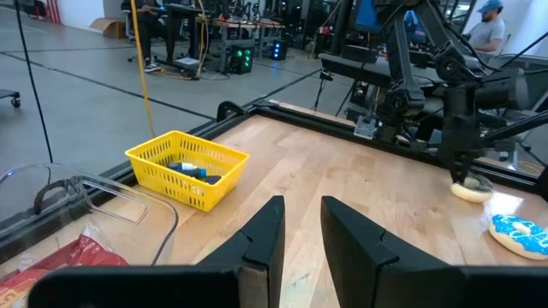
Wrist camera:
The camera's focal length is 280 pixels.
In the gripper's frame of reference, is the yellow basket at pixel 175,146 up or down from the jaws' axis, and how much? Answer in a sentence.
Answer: In the gripper frame, the vertical correction needed to align with the yellow basket at pixel 175,146 is 9.3 cm down.
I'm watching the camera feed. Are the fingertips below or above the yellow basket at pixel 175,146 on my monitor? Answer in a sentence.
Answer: The fingertips appear below the yellow basket at pixel 175,146 in the image.
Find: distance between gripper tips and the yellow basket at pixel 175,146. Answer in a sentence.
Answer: The straight-line distance between the gripper tips and the yellow basket at pixel 175,146 is 42.1 cm.
